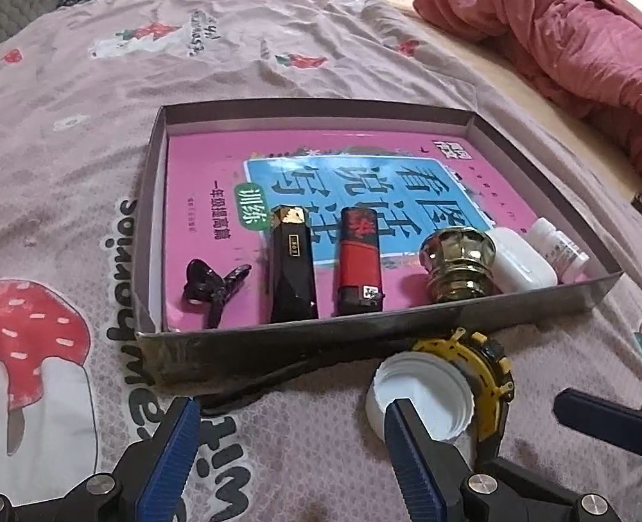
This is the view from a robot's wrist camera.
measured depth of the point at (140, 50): 47.0 cm.
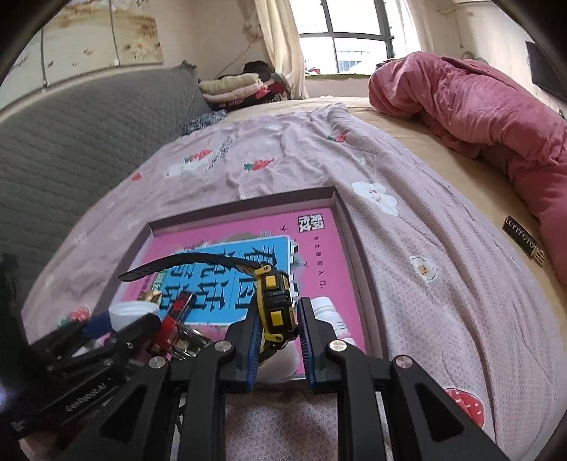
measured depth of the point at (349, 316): 16.8 cm.
